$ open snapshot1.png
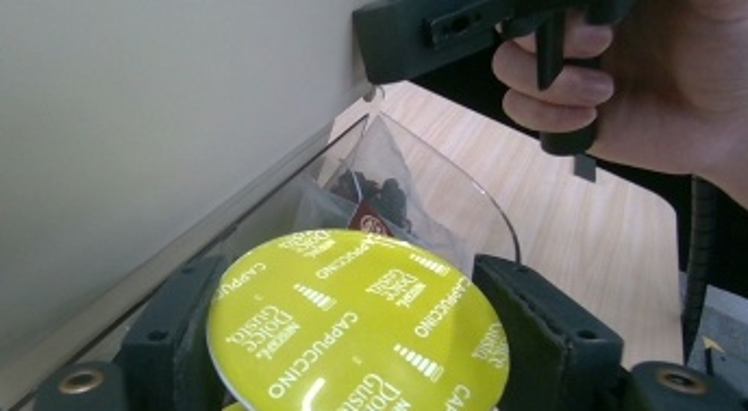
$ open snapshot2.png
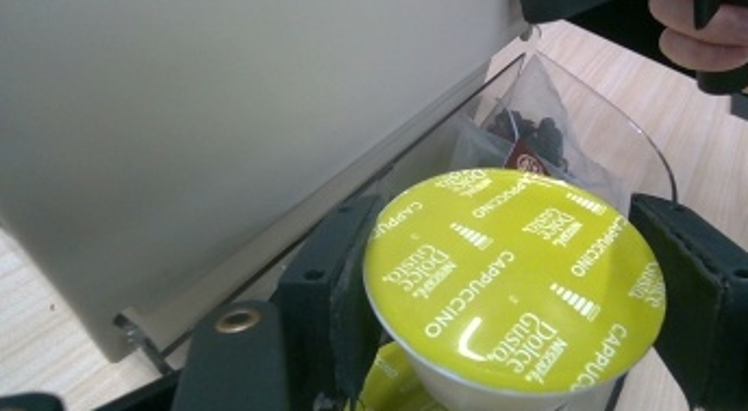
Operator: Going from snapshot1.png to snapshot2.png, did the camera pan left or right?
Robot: Left
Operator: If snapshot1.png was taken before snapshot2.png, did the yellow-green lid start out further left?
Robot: Yes
